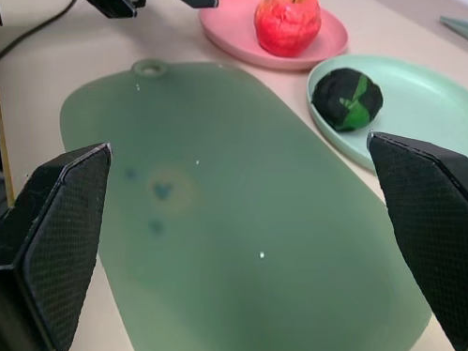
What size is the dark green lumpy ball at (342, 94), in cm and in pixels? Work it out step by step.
Real size ≈ 6.1 cm
Opposite edges: (324, 76), (370, 121)
Size in the image = √((370 - 324)² + (121 - 76)²) = 64 px
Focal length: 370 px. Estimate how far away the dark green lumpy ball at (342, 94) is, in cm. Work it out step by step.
Depth = focal length · real size / size in the image = 370 · 6.1 / 64 = 35.3 cm
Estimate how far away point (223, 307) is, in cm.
21.8
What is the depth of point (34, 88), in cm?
34.7
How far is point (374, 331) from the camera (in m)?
0.214
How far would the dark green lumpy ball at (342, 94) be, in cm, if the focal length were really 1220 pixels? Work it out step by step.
Depth = focal length · real size / size in the image = 1220 · 6.1 / 64 = 116.3 cm
